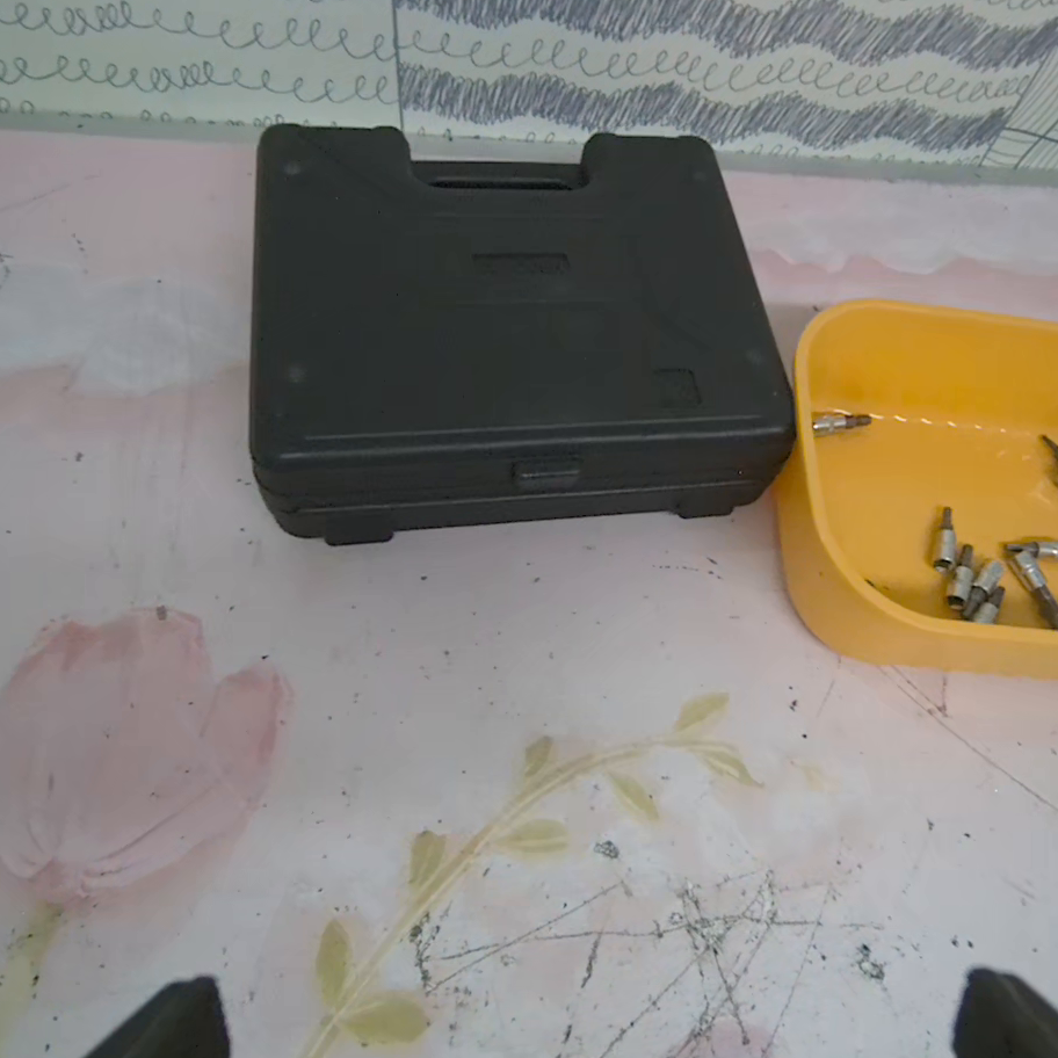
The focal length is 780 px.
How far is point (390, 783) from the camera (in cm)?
30.9
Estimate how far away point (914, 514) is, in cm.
40.0
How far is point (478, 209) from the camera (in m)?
0.361
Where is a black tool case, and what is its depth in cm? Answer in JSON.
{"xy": [515, 355], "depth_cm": 32.8}
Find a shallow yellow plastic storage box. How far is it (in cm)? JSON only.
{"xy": [964, 379], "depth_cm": 40.5}
